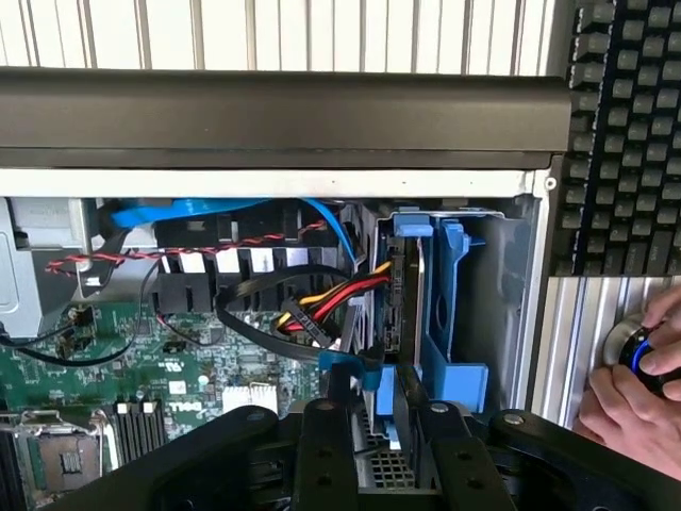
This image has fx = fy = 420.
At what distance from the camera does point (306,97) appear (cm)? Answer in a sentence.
The camera is separated from point (306,97) by 15.9 cm.
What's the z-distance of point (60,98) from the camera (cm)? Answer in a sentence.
From the lens, point (60,98) is about 15.5 cm away.
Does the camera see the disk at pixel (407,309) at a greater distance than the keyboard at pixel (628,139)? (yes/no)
No.
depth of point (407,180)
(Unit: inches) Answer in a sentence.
Looking through the camera, point (407,180) is about 6.6 in away.
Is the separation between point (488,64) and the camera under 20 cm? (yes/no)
No.
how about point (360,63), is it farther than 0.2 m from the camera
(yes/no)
Yes.
